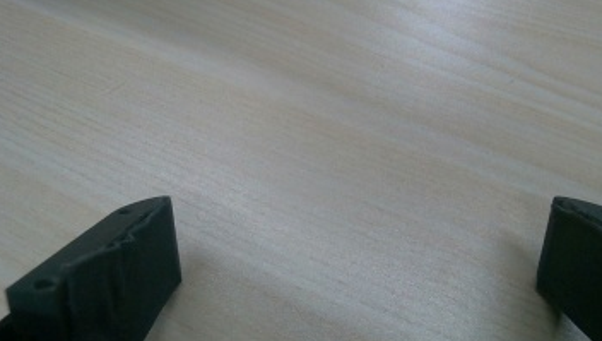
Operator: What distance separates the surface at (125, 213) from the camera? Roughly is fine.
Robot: ~78 mm.
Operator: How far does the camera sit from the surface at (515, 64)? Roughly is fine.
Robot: ~133 mm.
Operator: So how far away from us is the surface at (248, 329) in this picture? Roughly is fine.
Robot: ~99 mm.
